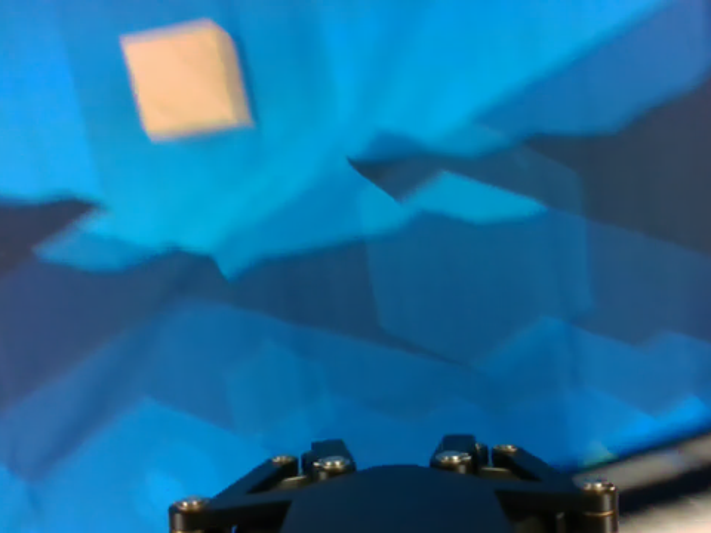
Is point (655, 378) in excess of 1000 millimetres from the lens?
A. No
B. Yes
A.

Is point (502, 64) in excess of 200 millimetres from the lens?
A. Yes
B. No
A.

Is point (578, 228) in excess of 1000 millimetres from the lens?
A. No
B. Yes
A.

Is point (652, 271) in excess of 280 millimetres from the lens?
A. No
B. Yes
B.

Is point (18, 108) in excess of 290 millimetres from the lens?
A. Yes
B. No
A.

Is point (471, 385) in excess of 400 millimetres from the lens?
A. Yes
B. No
A.

